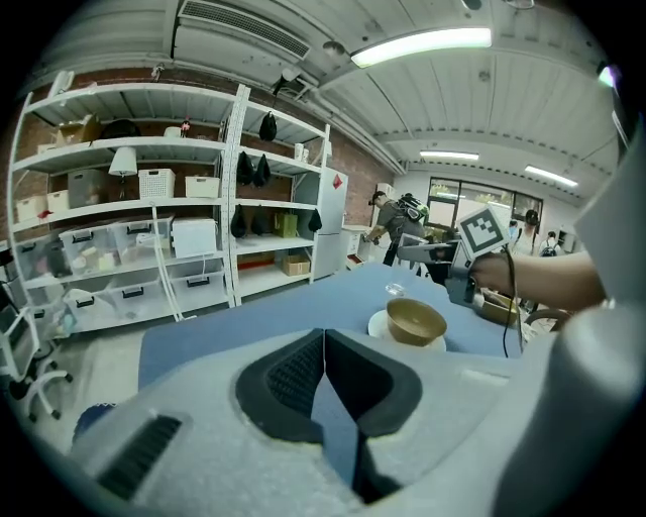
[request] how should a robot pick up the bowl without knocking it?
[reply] grip the rim gently and lift slowly
[request] What's nearer the camera in this picture, pixel (344, 265) or the bowl seen at (417, 321)?
[reply] the bowl seen at (417, 321)
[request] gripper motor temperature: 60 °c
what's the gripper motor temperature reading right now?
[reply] the gripper motor is at 60 °c.
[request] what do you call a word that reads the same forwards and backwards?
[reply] a palindrome
[request] Which is the more distant of pixel (297, 229) and pixel (384, 162)?
[reply] pixel (384, 162)
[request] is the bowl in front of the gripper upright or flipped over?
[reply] it's sitting upright.
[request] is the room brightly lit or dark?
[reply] brightly lit
